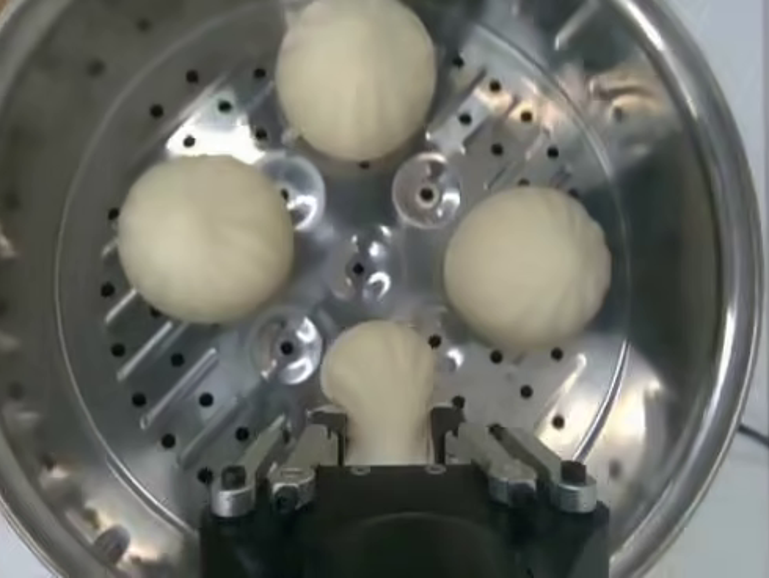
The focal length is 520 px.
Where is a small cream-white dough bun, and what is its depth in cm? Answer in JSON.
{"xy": [206, 236], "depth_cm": 19.5}
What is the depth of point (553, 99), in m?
0.251
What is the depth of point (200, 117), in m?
0.250
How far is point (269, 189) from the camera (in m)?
0.214
